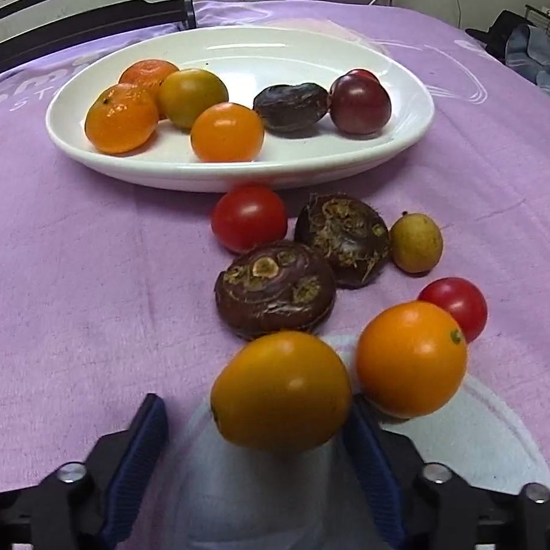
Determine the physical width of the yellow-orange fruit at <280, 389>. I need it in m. Approximately 0.040 metres.
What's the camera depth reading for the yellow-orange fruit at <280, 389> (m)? It's roughly 0.095 metres from the lens.
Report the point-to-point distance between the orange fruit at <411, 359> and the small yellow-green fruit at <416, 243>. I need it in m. Roughly 0.065 metres in a straight line.
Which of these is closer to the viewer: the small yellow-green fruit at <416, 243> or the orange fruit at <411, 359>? The orange fruit is nearer.
